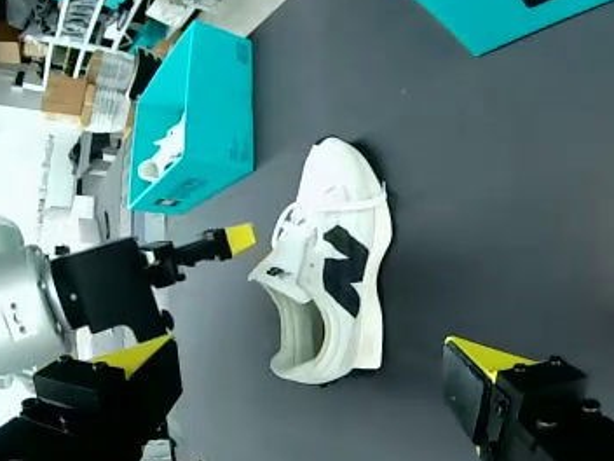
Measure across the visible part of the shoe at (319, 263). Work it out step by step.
Physical size ≈ 28.8 cm
Opposite edges: (310, 385), (330, 136)
Size in the image = sqrt((330 - 310)^2 + (385 - 136)^2) = 250 px
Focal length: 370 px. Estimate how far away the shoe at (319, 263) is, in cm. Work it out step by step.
Distance = focal length * physical size / size in the image = 370 * 28.8 / 250 = 42.6 cm
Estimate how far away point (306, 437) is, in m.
0.484
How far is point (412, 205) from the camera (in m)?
0.397
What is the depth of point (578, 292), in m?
0.253
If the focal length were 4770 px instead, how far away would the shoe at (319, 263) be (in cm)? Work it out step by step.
Distance = focal length * physical size / size in the image = 4770 * 28.8 / 250 = 549.5 cm
